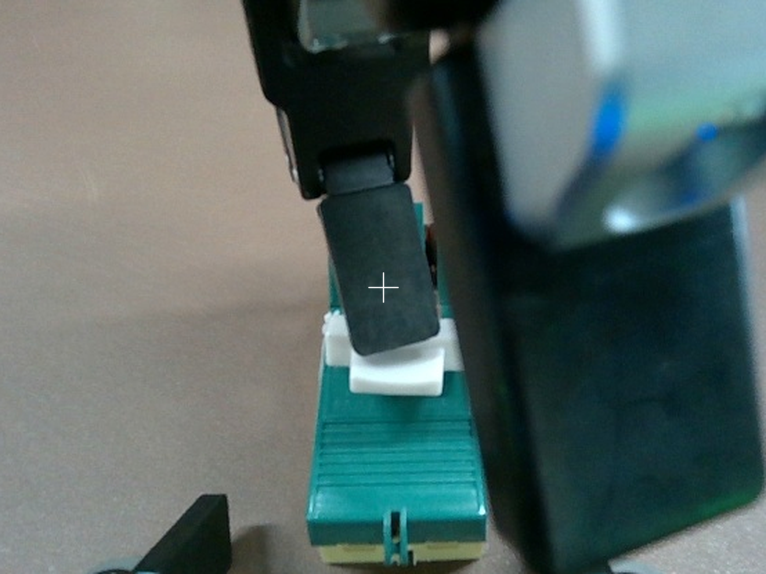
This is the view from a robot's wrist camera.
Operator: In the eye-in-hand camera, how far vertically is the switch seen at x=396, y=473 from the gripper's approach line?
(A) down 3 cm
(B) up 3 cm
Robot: B
